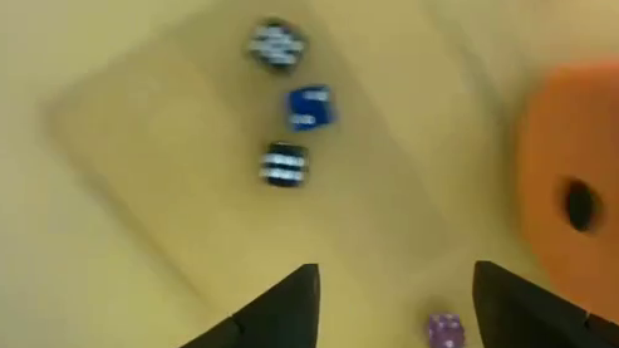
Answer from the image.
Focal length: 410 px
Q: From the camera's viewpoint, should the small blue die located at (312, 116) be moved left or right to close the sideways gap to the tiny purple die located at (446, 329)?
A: Right.
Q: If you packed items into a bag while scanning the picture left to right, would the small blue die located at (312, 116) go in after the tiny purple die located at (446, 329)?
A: No.
